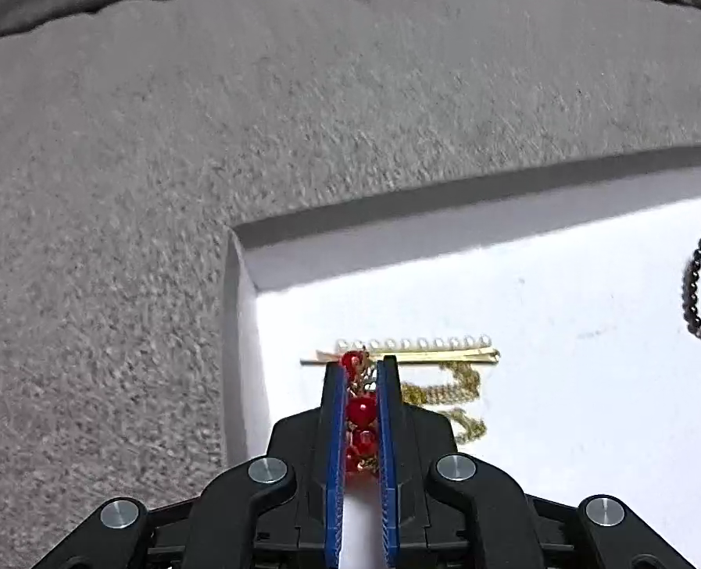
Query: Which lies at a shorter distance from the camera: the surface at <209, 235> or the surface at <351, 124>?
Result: the surface at <209, 235>
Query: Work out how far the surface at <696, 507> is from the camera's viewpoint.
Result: ~11.6 cm
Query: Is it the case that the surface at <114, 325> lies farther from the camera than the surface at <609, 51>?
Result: nope
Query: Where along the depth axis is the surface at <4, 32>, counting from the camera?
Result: ~46.6 cm
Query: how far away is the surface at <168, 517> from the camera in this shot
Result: ~7.1 cm
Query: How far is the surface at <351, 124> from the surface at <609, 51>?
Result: ~27.4 cm
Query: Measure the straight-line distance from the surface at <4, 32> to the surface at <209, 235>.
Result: ~58.2 cm
